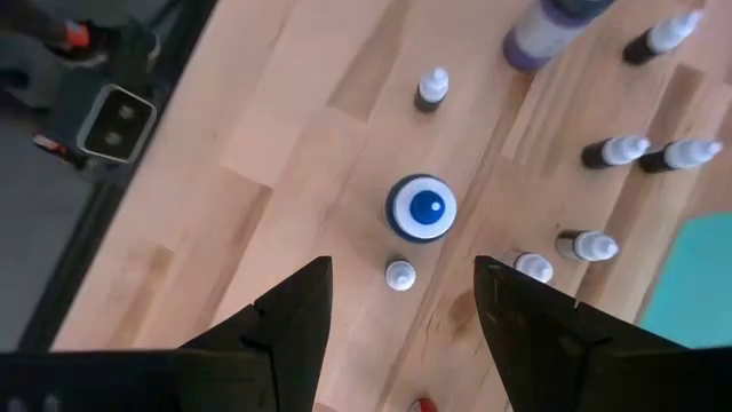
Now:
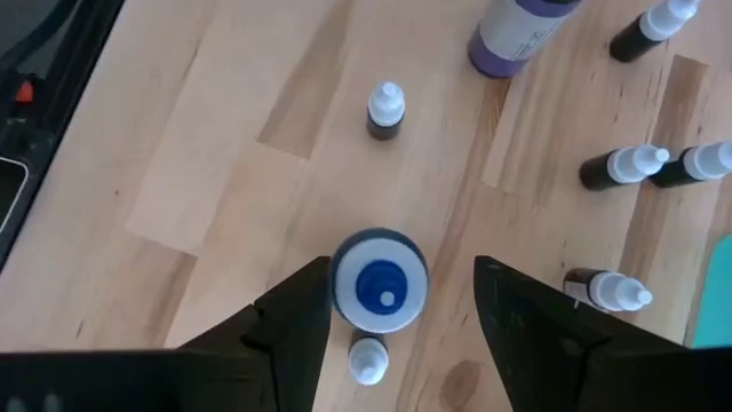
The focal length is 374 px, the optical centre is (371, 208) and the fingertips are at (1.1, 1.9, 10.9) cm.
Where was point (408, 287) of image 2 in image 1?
[445, 208]
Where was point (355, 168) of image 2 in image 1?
[402, 133]
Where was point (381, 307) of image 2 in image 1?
[425, 220]
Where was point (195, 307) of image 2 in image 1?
[268, 228]
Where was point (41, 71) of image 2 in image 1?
[165, 34]
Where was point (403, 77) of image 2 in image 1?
[448, 63]
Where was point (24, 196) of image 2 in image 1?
[148, 132]
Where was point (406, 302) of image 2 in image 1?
[443, 216]
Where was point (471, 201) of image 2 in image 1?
[491, 168]
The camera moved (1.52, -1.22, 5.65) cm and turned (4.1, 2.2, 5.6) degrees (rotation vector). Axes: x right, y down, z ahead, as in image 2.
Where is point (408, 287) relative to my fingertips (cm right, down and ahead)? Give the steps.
Match in image 1: (445, 208)
Lens distortion: small
Corrected for the turn = (445, 208) rotated by (-4.1, -2.2, -5.6) degrees = (431, 228)
Parallax in y = 228 - 287 = -59 px
Pixels from centre = 228 - 208 = 20 px
Depth = (focal length * move down - pixels from centre * move ahead) / parallax = (374 * (-1.22) - 20 * 5.65) / (-59) = (-456.28 - 113) / (-59) = -569.28 / (-59) = 9.6 cm
Right of the camera = (x - centre x) * depth / focal length = (408 - 371) * 9.6 / 374 = 0.9 cm
Down from the camera = (y - centre y) * depth / focal length = (287 - 208) * 9.6 / 374 = 2.0 cm
Offset = (right, down, depth) - fingertips = (0.9, 2.0, 9.6) - (1.1, 1.9, 10.9) = (-0.2, 0.1, -1.3) cm
Between the fingers? yes
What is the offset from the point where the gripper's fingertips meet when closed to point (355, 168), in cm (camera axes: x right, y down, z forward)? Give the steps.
Match in image 1: (402, 133)
Lens distortion: small
Corrected for the turn = (402, 133) rotated by (-4.1, -2.2, -5.6) degrees = (381, 159)
Parallax in x = 381 - 355 = 26 px
Pixels from centre = 381 - 371 = 10 px
Depth = (focal length * move right - pixels from centre * move ahead) / parallax = (374 * 1.52 - 10 * 5.65) / 26 = (568.48 - 56.5) / 26 = 511.98 / 26 = 19.7 cm
Right of the camera = (x - centre x) * depth / focal length = (355 - 371) * 19.7 / 374 = -0.8 cm
Down from the camera = (y - centre y) * depth / focal length = (168 - 208) * 19.7 / 374 = -2.1 cm
Offset = (right, down, depth) - fingertips = (-0.8, -2.1, 19.7) - (1.1, 1.9, 10.9) = (-1.9, -4.0, 8.8) cm
Between the fingers? no
